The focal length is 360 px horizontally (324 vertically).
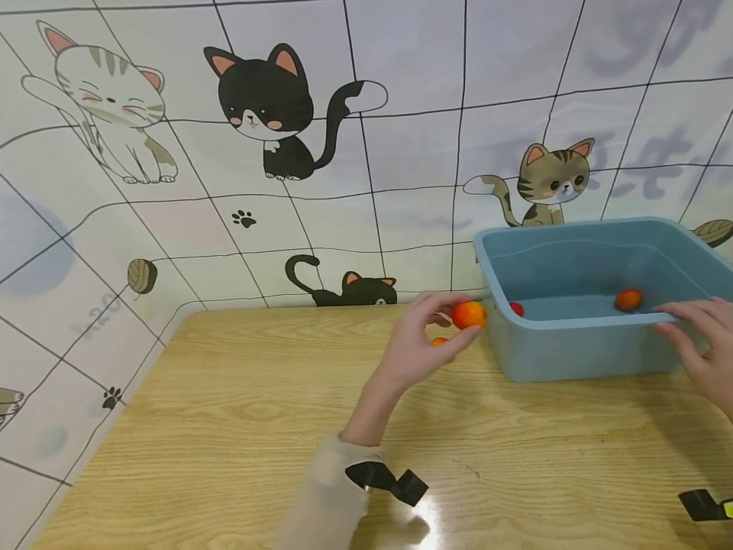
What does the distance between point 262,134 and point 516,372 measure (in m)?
0.486

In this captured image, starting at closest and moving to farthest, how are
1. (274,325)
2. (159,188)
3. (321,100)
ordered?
(321,100), (159,188), (274,325)

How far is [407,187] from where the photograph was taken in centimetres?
50.4

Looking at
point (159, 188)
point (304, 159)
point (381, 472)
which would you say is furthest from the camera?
point (159, 188)

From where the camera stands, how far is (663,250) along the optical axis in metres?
0.532

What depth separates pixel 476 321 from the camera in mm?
394

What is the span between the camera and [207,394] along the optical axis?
58.3 cm

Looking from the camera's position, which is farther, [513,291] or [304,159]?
[513,291]

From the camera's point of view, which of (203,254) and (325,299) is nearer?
(203,254)

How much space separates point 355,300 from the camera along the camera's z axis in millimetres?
693

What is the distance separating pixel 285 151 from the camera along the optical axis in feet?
1.526

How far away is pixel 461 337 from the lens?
1.249ft

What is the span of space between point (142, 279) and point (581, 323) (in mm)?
651

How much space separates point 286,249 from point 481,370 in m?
0.383

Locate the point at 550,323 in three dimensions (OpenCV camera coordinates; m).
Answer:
(0.218, 0.064, 0.411)

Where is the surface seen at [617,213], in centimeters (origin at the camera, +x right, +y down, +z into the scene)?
(39.8, -10.8, 54.1)

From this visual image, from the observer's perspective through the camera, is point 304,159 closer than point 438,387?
Yes

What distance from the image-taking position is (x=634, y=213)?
53.5 cm

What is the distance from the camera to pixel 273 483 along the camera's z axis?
459 millimetres

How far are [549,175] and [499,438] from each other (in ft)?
1.348

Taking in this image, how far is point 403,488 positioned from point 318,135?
0.434 metres

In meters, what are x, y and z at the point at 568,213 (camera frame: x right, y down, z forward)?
(0.319, -0.109, 0.548)

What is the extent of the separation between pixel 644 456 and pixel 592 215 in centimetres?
37.7
